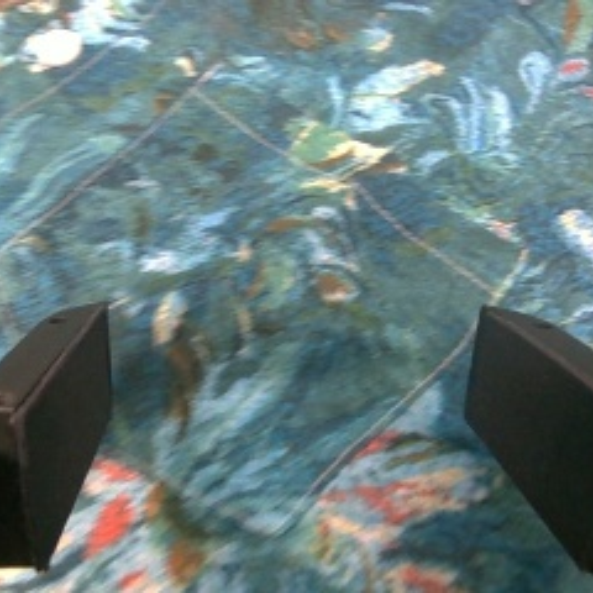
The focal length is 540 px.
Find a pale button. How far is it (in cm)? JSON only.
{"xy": [53, 45], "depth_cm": 16.5}
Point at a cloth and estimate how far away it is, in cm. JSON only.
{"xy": [270, 248], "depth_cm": 13.1}
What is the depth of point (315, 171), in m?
0.140
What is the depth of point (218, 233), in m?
0.134
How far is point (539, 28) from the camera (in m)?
0.158
